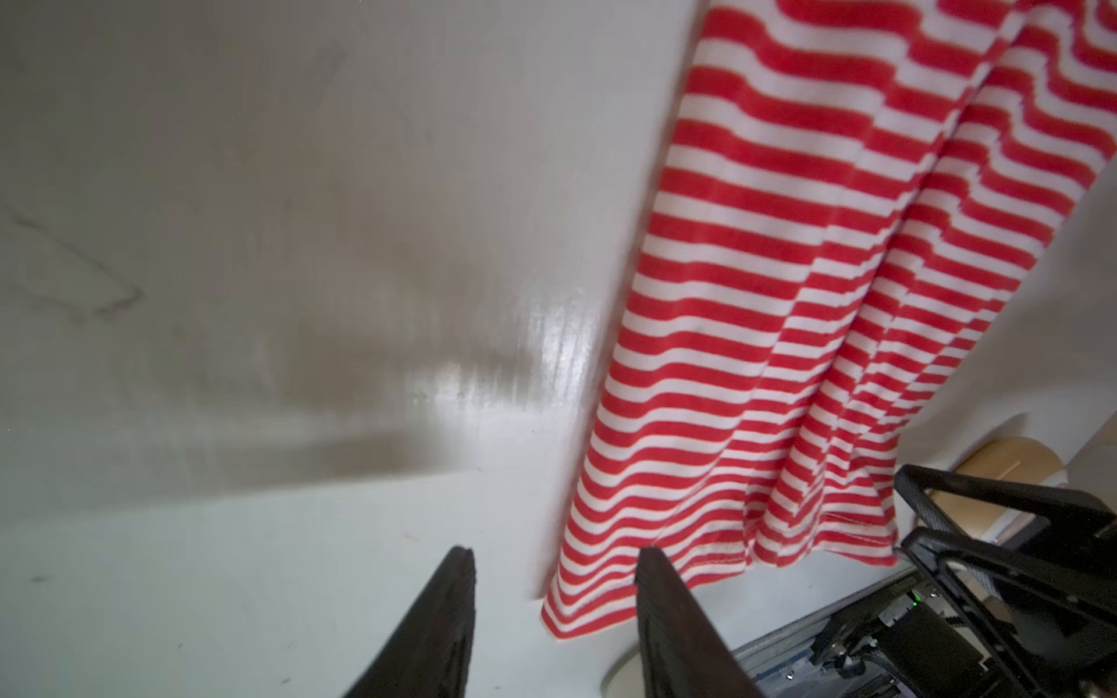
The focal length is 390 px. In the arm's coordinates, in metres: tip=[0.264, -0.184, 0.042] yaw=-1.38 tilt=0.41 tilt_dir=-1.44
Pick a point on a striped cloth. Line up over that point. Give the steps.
Striped cloth: at (786, 272)
Spot straight below the gripper: (508, 468)
Gap right in the image: about 0.077 m
Gap up in the image: about 0.055 m
Image right, in the arm's axes = (cos(yaw), sin(yaw)) = (cos(-1.38), sin(-1.38)) = (0.190, -0.982)
Image up, in the arm's axes = (-sin(yaw), cos(yaw)) = (0.982, 0.190)
Move = gap right * image right + gap up * image up = 0.077 * (0.190, -0.982) + 0.055 * (0.982, 0.190) = (0.069, -0.065) m
New position = tip + move = (0.264, -0.184) + (0.069, -0.065) = (0.333, -0.249) m
Length of the move = sqrt(0.069^2 + (-0.065)^2) = 0.095 m
Lined up before the move (within 0.02 m)? 0.095 >= 0.02, so no
